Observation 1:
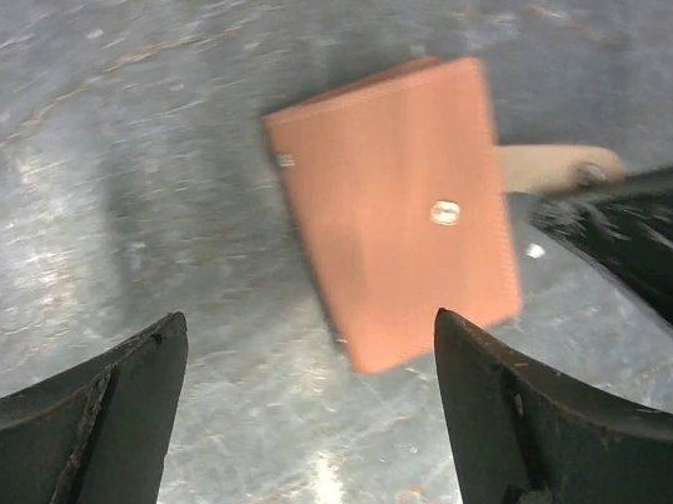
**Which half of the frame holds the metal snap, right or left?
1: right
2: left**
1

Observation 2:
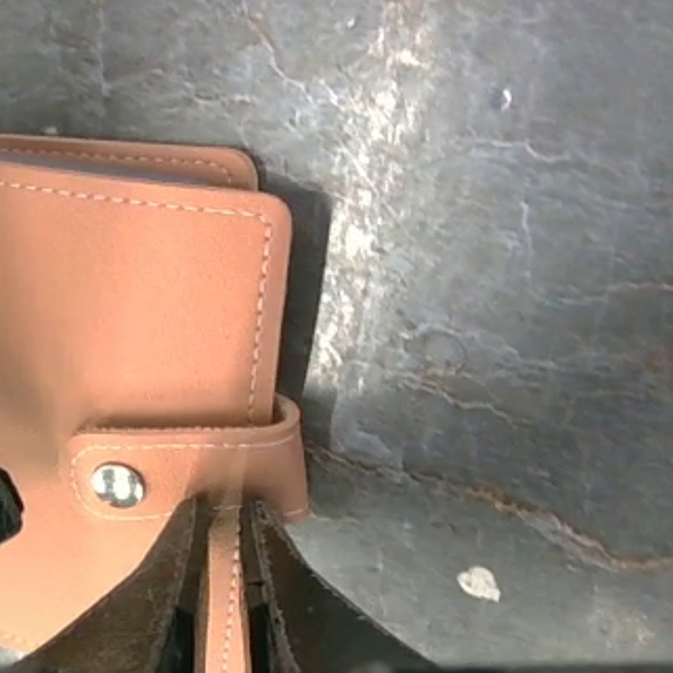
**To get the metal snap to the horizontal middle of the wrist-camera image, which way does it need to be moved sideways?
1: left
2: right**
2

